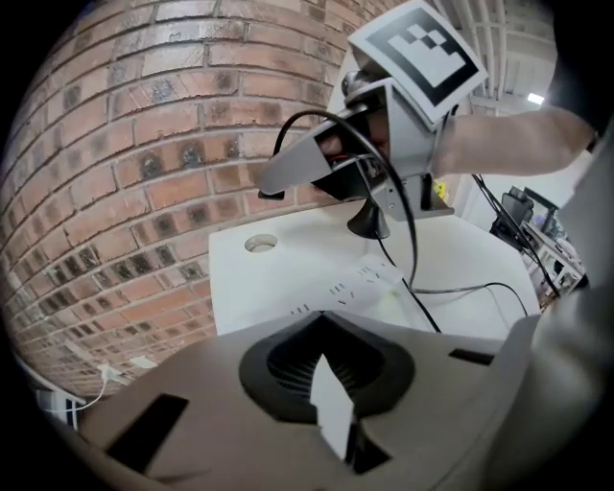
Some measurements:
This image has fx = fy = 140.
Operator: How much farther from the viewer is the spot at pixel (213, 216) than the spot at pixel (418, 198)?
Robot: 15.3 centimeters
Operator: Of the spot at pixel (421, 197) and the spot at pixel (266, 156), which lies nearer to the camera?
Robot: the spot at pixel (421, 197)
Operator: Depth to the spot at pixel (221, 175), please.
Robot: 22.8 centimeters
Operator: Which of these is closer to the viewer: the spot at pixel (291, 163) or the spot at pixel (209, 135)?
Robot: the spot at pixel (291, 163)
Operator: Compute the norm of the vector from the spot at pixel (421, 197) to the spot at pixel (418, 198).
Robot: 0.5 centimeters
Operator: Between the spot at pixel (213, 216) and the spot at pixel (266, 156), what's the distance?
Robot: 16.1 centimeters
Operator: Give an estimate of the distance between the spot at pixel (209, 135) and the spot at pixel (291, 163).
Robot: 22.6 centimeters
